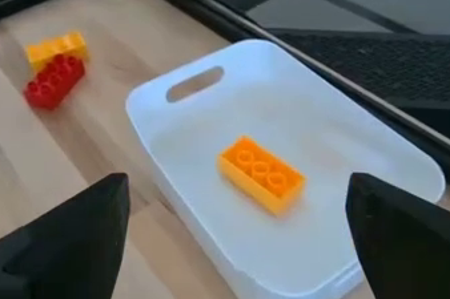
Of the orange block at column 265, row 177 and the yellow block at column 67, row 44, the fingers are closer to the orange block.
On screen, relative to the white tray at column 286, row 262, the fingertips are higher.
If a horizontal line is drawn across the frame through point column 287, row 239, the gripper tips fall above it.
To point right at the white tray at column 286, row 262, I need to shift 0.052 metres right and 0.148 metres down.
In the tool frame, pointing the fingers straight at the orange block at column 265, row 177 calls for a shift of 0.041 metres right and 0.105 metres down.
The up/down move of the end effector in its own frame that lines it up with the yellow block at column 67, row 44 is 0.035 metres down.
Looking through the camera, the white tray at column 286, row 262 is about 0.307 metres away.
